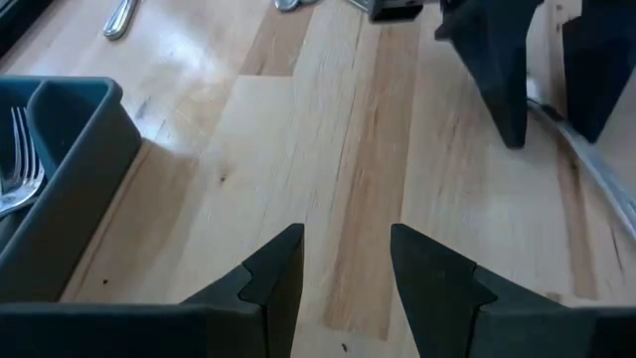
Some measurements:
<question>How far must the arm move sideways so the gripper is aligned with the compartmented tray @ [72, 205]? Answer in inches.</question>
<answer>left: 5.9</answer>
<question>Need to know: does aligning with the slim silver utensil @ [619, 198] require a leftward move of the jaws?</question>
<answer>nope</answer>
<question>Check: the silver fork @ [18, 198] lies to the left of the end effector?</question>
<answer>yep</answer>
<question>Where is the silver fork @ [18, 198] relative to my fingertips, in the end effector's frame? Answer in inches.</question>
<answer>left: 8.6, down: 1.2 and forward: 4.2</answer>
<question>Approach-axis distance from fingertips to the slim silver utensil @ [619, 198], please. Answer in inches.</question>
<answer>1.9</answer>
